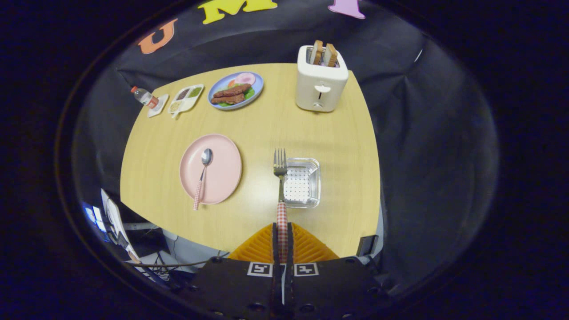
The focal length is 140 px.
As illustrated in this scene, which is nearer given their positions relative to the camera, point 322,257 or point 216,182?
point 322,257

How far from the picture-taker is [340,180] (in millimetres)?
346

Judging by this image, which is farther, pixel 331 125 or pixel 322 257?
pixel 331 125

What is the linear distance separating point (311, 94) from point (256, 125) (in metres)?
0.18

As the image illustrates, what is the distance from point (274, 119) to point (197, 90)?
0.38 m

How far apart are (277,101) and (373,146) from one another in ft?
1.12

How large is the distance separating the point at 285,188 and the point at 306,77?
301 millimetres

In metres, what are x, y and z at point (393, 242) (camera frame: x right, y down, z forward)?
(0.709, 0.608, 0.606)

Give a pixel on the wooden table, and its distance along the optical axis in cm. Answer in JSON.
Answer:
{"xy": [266, 124], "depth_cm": 39.6}

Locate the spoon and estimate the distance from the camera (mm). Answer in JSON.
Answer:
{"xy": [202, 175], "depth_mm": 341}

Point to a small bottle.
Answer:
[145,97]

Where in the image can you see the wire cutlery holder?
(303, 182)

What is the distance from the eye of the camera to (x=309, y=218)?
0.32 m

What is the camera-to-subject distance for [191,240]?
0.30 m

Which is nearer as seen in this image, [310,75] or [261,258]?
[261,258]

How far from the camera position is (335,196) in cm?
33.5

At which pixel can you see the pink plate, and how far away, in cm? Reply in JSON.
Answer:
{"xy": [222, 151], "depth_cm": 36.9}

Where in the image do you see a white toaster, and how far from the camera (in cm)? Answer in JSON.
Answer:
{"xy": [321, 80], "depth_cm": 26.2}

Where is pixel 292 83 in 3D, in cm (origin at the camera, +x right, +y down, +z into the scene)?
(1.3, -33.2, 44.1)

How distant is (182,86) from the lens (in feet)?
1.47

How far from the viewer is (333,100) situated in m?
0.33

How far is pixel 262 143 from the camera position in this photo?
1.252 ft

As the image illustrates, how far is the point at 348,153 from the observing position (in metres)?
0.37
